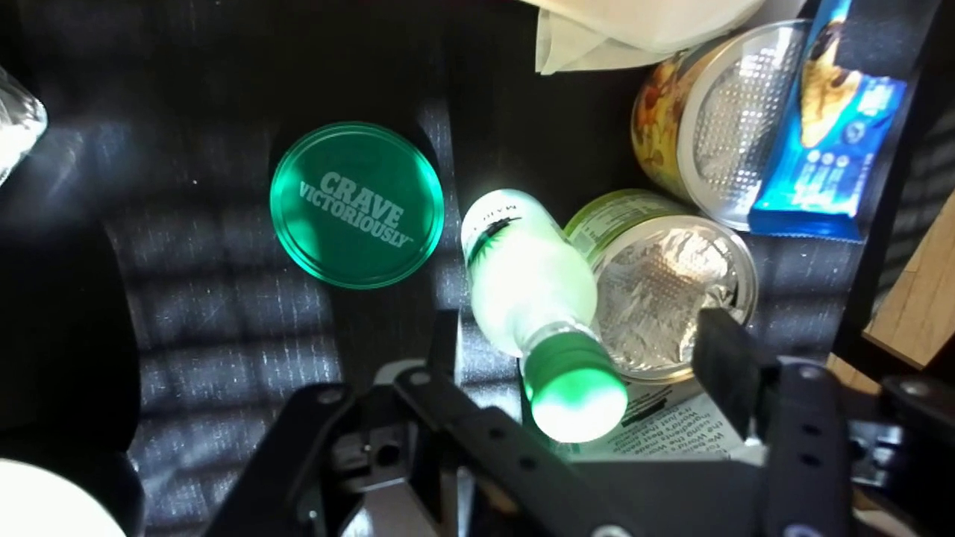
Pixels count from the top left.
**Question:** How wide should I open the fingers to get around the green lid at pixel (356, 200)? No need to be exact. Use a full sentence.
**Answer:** The physical width of the green lid at pixel (356, 200) comes out to 9 centimetres.

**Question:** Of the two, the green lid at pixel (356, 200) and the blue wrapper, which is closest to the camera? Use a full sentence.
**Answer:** Checking the green lid at pixel (356, 200) against the blue wrapper, the one with less depth is the blue wrapper.

